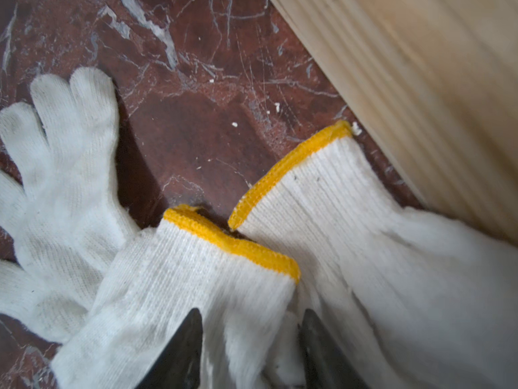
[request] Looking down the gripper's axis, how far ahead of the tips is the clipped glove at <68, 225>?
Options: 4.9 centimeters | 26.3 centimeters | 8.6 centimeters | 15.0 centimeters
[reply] 4.9 centimeters
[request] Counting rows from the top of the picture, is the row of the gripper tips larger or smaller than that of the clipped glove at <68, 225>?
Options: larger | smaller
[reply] larger
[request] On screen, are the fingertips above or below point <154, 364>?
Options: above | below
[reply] above
